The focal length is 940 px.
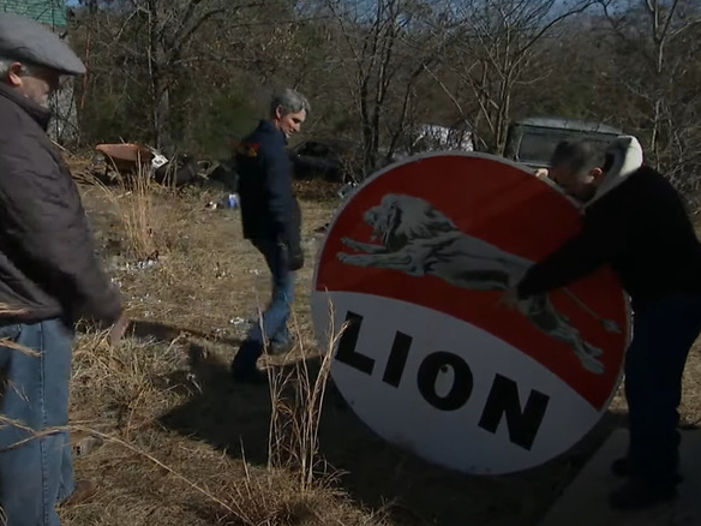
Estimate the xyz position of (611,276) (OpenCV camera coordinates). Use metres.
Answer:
(0.95, 0.05, 3.44)

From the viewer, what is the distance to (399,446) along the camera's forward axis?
13.0 ft

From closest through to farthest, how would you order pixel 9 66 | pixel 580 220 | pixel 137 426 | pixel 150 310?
pixel 9 66, pixel 580 220, pixel 137 426, pixel 150 310

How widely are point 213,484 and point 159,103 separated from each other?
12566 millimetres

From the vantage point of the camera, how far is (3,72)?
281cm

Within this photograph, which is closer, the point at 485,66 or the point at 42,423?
the point at 42,423

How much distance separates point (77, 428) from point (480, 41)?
332 inches

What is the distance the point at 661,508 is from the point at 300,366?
2233mm

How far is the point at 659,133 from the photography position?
1075 cm

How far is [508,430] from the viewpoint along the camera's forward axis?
369cm

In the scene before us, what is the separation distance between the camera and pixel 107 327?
4.57m

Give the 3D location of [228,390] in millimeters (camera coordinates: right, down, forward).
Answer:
(-633, 664, 4920)

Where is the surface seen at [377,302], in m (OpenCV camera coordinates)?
(0.11, 0.16, 3.94)

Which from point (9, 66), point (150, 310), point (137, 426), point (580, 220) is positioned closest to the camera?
point (9, 66)

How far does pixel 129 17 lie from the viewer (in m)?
15.5

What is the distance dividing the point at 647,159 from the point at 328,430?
7.23 metres

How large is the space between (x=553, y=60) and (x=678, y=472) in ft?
27.1

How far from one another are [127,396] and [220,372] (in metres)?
0.76

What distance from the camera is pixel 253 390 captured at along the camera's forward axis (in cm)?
493

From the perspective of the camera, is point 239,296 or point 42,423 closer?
point 42,423

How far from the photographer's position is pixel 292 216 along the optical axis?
16.2 ft

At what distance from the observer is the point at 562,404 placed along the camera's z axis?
3.59 m
